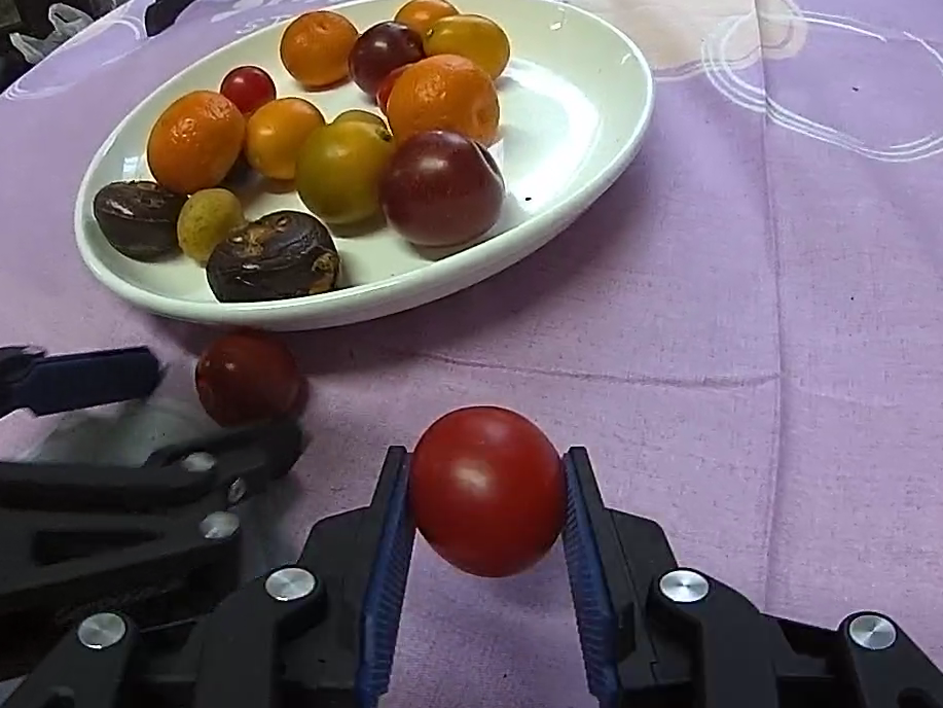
Q1. To reach the smooth dark-red round tomato at 487,480, which is stationary, would the white ceramic plate at 574,90 move closer to the camera or farther from the camera?
A1. closer

Q2. Horizontally in the image, is the smooth dark-red round tomato at 487,480 on the left or the right of the orange at 196,136?
A2. right

Q3. camera-relative depth of the orange at 196,136 versus the smooth dark-red round tomato at 487,480: farther or closer?
A3. farther

Q4. Tell me whether the white ceramic plate at 574,90 is left or right of the orange at 196,136 in the image.
A4. right

Q5. Tell me if the smooth dark-red round tomato at 487,480 is up or down from the orange at 196,136 in this photo.
A5. down

Q6. Is the smooth dark-red round tomato at 487,480 under 4.5 centimeters wide? Return a boolean.
A6. true

